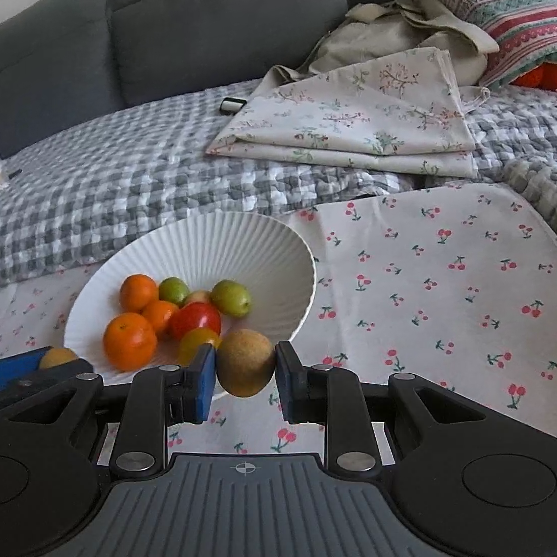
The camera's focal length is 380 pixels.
If arms enter from the left and right edges of the photo and the nearer arm always does the grasp, should the left arm take the cherry-print cloth at (454, 286)?
Answer: No
From which side should air be blown at the cherry-print cloth at (454, 286) to move it away from the photo's middle, right or left?
Answer: Left
